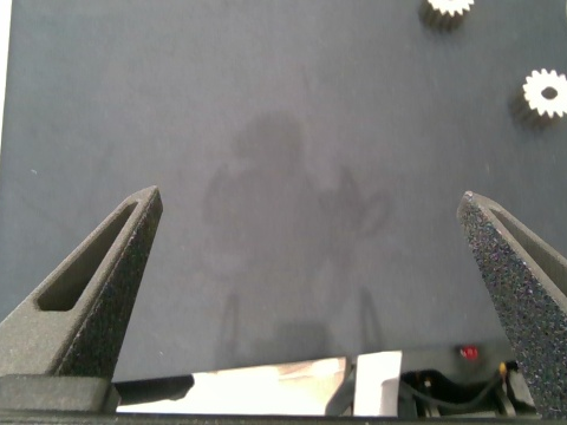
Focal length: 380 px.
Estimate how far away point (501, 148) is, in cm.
34.1
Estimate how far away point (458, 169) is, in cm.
33.8
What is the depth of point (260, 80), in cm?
36.7
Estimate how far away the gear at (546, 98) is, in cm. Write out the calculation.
Physical span ≈ 4.5 cm
Opposite edges: (534, 124), (558, 75)
Apparent span = √((558 − 534)² + (124 − 75)²) = 55 px
Depth = focal length × physical span / apparent span = 380 × 4.5 / 55 = 31.1 cm
